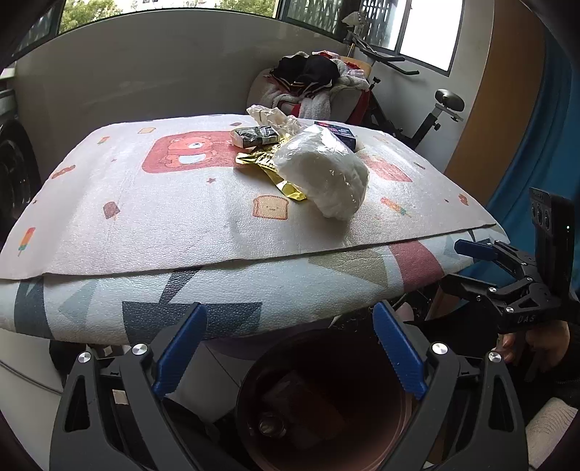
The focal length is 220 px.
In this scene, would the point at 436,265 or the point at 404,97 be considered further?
the point at 404,97

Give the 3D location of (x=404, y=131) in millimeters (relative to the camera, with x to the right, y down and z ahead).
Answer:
(870, -820, 1360)

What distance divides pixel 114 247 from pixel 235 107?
51.41 inches

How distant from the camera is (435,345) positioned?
0.213 feet

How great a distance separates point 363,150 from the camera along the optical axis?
460 millimetres

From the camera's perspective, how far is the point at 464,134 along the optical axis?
705 millimetres

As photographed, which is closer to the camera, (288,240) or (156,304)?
(156,304)

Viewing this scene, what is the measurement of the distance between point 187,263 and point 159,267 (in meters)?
0.027

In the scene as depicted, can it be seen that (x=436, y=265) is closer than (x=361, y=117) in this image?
Yes

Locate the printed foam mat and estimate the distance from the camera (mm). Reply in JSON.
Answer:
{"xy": [127, 202], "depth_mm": 219}

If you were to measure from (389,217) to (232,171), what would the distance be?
0.743ft

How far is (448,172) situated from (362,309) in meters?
1.058

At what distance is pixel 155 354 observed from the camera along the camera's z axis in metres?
0.065

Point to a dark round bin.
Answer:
[363, 428]

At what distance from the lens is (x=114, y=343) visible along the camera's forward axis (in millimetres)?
126

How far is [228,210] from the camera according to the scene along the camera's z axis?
0.777 feet

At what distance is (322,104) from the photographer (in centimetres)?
90.3

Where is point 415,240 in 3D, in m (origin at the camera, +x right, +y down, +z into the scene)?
(0.166, 0.000, 0.259)

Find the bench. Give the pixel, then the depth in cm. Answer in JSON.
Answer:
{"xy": [225, 289], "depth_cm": 17.3}

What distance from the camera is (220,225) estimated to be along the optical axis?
218mm
